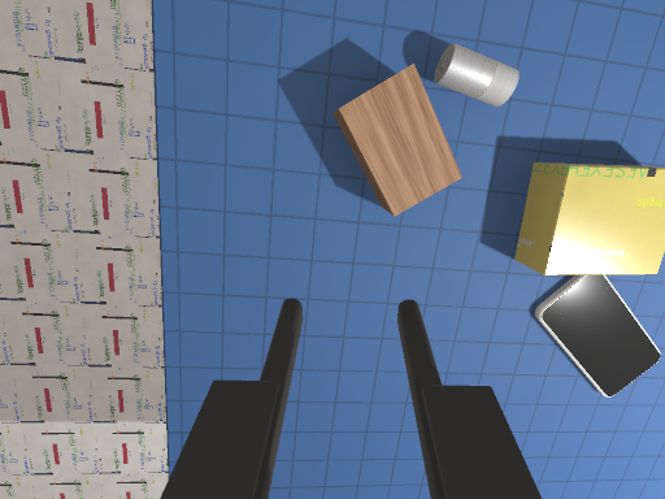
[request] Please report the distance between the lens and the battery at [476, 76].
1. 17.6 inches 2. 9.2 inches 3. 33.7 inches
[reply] 2
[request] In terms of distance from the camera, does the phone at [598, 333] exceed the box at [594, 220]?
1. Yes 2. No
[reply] 1
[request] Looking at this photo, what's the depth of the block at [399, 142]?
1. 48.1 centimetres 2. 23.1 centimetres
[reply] 2
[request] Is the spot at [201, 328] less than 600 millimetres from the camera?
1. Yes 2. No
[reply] 1
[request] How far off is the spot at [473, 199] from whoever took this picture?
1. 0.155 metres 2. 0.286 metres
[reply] 2
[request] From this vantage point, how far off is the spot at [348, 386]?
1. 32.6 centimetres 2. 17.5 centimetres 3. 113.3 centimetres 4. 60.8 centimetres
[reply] 1
